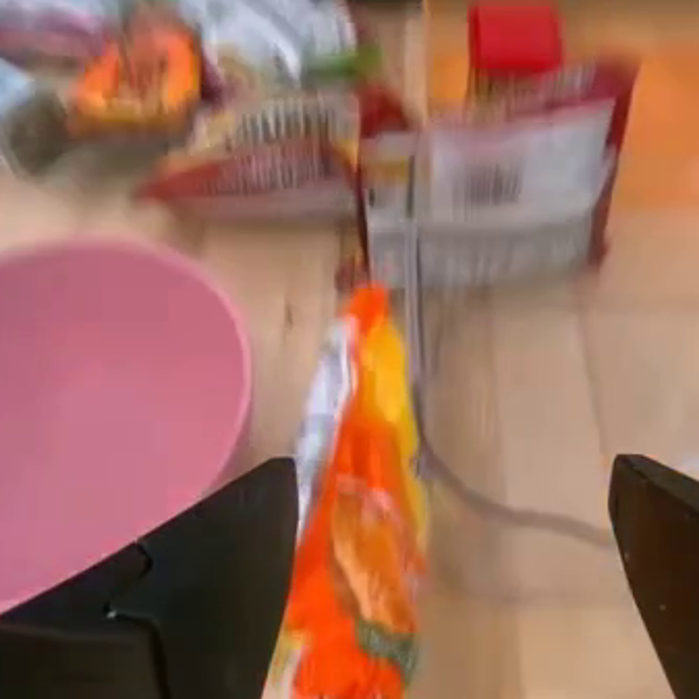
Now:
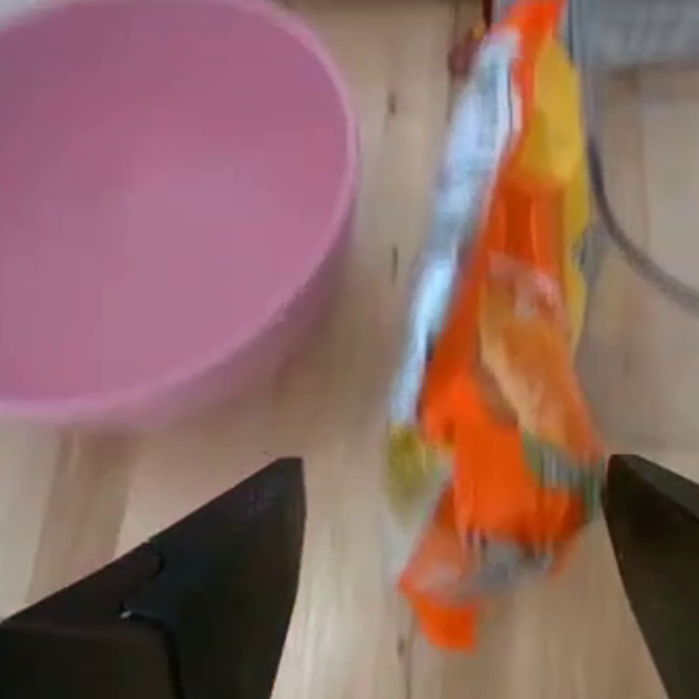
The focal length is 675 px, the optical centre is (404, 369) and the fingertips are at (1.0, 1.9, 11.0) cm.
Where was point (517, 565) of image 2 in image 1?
out of view
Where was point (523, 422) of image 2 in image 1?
[363, 606]
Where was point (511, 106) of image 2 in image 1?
[350, 372]
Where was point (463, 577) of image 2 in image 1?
out of view
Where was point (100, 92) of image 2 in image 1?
[42, 323]
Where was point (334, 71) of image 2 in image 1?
[236, 313]
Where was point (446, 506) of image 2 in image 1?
[299, 678]
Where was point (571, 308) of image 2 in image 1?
[409, 510]
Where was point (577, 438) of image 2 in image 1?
[400, 618]
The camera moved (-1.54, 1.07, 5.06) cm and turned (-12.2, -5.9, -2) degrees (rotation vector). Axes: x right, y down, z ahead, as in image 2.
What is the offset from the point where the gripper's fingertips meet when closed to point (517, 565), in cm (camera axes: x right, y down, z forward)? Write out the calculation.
In image 1: out of view, so can't triangulate
Estimated depth ≈ 11.3 cm
Right of the camera = (x - centre x) * depth / focal length = (517 - 404) * 11.3 / 675 = 1.9 cm
Down from the camera = (y - centre y) * depth / focal length = (565 - 369) * 11.3 / 675 = 3.3 cm
From the fingertips = (right, down, depth) - fingertips = (1.9, 3.3, 11.3) - (1.0, 1.9, 11.0) = (0.9, 1.4, 0.3) cm
Is that point where the fingertips would close? maybe
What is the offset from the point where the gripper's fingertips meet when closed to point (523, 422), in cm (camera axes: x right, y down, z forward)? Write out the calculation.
In image 1: (363, 606)
Lens distortion: small
Without the rotation = (363, 606) rotated by (12.2, 5.9, 2) degrees = (428, 453)
Disparity in x = 428 - 523 = -95 px
Pixels from centre = 428 - 404 = 24 px
Depth = (focal length * move right - pixels from centre * move ahead) / disparity = (675 * (-1.54) - 24 * 5.06) / (-95) = (-1039.5 - 121.44) / (-95) = -1160.94 / (-95) = 12.2 cm
Right of the camera = (x - centre x) * depth / focal length = (523 - 404) * 12.2 / 675 = 2.2 cm
Down from the camera = (y - centre y) * depth / focal length = (422 - 369) * 12.2 / 675 = 1.0 cm
From the fingertips = (right, down, depth) - fingertips = (2.2, 1.0, 12.2) - (1.0, 1.9, 11.0) = (1.2, -0.9, 1.2) cm
Is that point where the fingertips would close? no
